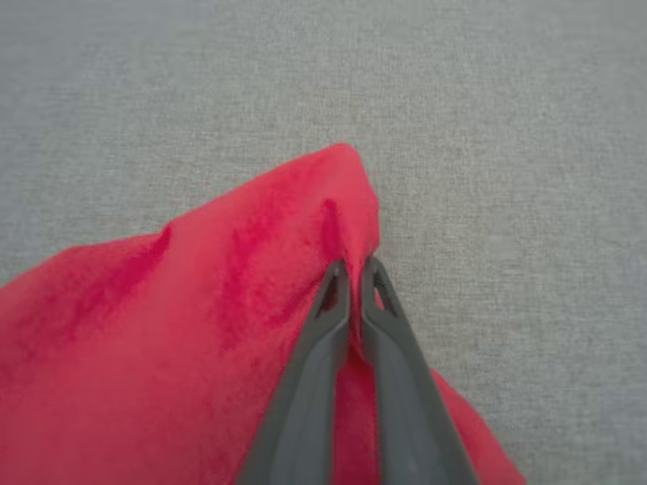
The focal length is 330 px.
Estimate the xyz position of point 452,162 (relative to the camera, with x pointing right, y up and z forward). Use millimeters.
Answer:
(64, 40, 161)

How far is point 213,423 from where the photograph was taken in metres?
0.11

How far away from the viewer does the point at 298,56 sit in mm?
191

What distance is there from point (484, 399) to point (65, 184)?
0.687ft

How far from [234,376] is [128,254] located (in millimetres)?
64

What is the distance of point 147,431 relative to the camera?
0.11m

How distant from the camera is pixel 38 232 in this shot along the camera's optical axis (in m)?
0.15

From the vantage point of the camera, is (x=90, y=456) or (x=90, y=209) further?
(x=90, y=209)

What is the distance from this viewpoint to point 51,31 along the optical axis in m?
0.21

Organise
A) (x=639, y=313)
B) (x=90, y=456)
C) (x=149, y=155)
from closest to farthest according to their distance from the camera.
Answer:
1. (x=90, y=456)
2. (x=639, y=313)
3. (x=149, y=155)

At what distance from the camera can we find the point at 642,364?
126mm

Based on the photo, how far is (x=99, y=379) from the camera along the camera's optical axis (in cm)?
12.0

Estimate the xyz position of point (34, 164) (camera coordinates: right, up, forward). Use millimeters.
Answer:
(-145, 39, 169)

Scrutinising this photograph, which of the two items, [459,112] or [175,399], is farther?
[459,112]

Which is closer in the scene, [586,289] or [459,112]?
[586,289]

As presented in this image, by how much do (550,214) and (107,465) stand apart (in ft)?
0.66

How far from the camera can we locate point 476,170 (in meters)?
0.16

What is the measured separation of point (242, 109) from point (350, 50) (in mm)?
74

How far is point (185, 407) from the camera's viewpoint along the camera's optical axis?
0.12 metres

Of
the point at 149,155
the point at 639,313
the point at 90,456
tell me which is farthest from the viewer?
the point at 149,155

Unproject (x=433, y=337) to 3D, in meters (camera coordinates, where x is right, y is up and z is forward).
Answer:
(0.045, -0.038, 0.132)

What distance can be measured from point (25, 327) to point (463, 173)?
190 millimetres

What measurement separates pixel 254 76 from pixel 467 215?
0.14 m
